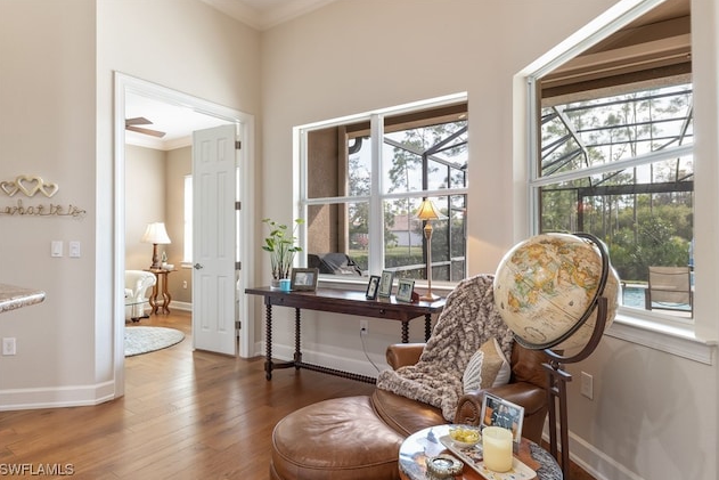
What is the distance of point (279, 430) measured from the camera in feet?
5.48

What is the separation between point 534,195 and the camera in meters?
2.69

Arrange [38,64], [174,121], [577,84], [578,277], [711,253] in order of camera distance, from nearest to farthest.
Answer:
1. [578,277]
2. [711,253]
3. [577,84]
4. [38,64]
5. [174,121]

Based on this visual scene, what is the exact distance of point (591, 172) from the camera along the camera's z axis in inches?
86.0

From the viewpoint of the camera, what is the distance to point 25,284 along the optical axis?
9.06 ft

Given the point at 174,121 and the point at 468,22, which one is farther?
the point at 174,121

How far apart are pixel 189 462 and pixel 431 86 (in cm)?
300

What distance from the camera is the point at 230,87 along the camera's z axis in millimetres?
3920

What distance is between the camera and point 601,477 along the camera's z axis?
1989 mm

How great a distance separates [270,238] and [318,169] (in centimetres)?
84

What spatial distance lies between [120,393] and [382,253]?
234 cm

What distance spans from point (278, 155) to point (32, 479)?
3024 mm

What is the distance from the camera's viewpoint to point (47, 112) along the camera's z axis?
283 cm

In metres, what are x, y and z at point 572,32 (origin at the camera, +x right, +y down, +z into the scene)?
(1.17, -1.14, 2.17)

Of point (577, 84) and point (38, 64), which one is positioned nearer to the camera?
point (577, 84)

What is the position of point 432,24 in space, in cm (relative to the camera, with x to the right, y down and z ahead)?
(57, -169, 310)

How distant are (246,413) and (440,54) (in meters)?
3.00

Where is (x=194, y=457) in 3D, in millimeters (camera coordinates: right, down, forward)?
(-909, 1197, 2181)

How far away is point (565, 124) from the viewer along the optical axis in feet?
7.93

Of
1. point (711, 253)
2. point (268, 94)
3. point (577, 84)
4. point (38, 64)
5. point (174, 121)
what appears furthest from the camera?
point (174, 121)

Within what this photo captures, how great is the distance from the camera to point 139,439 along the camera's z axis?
7.79ft

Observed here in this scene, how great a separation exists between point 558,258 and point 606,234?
1.10 meters

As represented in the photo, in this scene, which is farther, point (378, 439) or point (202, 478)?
point (202, 478)
